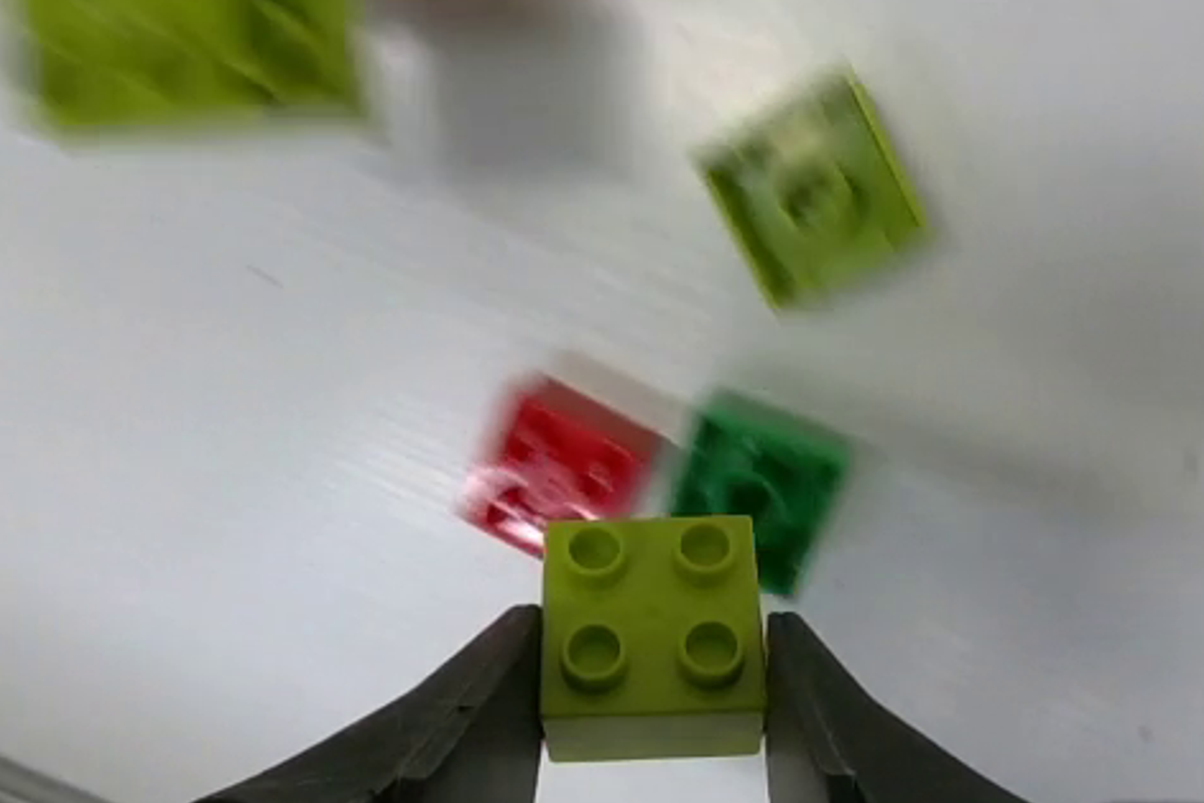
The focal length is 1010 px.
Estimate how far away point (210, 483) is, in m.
0.24
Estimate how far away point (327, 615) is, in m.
0.25
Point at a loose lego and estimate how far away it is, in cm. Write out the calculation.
Location: (812, 187)
Edges: (734, 236), (894, 151)
Span in pixels = √((894 - 734)² + (236 - 151)²) = 181 px
Actual span ≈ 3.1 cm
Depth = focal length · actual span / span in pixels = 1010 · 3.1 / 181 = 17.3 cm
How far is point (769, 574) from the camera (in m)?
0.20
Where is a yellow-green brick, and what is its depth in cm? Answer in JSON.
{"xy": [654, 638], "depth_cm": 14.2}
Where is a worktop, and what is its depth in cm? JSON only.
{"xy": [136, 500], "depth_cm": 24.9}
